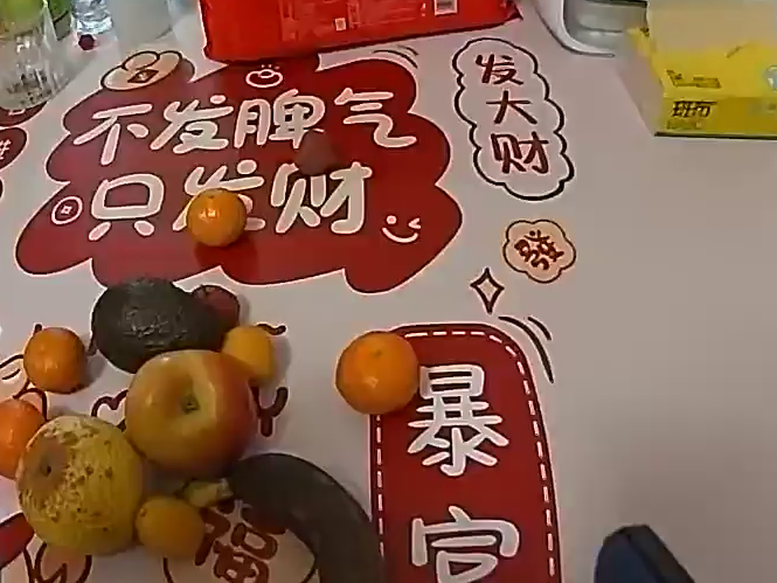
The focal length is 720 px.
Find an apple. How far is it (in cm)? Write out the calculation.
Location: (191, 413)
Edges: (124, 418), (253, 410)
Size in pixels = sqrt((253 - 124)^2 + (418 - 410)^2) = 129 px
Actual size: about 6.7 cm
Distance = focal length * actual size / size in pixels = 720 * 6.7 / 129 = 37.4 cm
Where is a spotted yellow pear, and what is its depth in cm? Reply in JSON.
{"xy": [80, 483], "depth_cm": 32.8}
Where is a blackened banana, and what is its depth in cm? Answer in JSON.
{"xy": [331, 570], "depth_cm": 32.2}
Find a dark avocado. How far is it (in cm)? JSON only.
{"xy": [155, 321], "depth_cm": 39.5}
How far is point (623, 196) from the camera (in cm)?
48.3
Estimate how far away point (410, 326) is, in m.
0.43
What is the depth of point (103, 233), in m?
0.52
